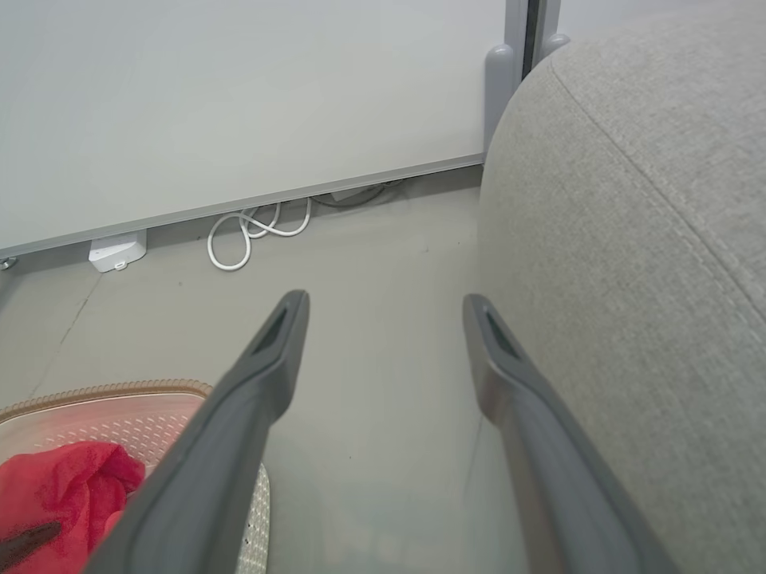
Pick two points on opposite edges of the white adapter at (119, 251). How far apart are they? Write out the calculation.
True size ≈ 10.4 cm
Edges: (88, 258), (146, 246)
Size in the image = √((146 - 88)² + (258 - 246)²) = 59 px
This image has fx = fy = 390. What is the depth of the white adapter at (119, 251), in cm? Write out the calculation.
Depth = focal length × true size / size in the image = 390 × 10.4 / 59 = 68.7 cm
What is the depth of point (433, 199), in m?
0.713
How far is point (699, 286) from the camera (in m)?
0.132
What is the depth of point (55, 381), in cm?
56.3
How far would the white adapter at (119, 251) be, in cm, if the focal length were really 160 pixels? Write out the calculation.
Depth = focal length × true size / size in the image = 160 × 10.4 / 59 = 28.2 cm
